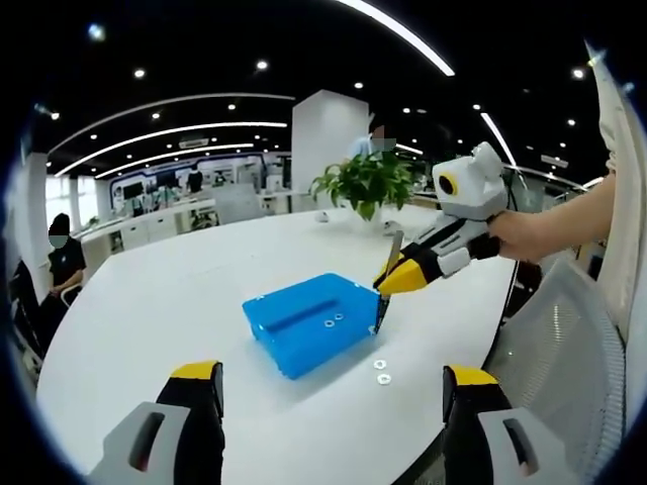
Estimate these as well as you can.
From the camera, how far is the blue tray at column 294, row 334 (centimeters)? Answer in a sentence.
Its depth is about 29.4 cm.
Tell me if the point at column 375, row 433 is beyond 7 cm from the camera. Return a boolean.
true
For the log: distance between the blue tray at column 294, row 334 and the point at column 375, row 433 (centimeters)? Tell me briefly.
Roughly 18.0 cm in a straight line.
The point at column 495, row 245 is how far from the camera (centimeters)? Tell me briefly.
Around 20.8 cm.
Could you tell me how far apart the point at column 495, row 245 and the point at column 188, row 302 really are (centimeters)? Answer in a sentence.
It's about 52.8 cm.
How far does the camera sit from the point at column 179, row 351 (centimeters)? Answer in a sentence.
I'd say 23.5 cm.
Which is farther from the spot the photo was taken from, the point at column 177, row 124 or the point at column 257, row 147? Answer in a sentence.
The point at column 257, row 147 is the farther one.
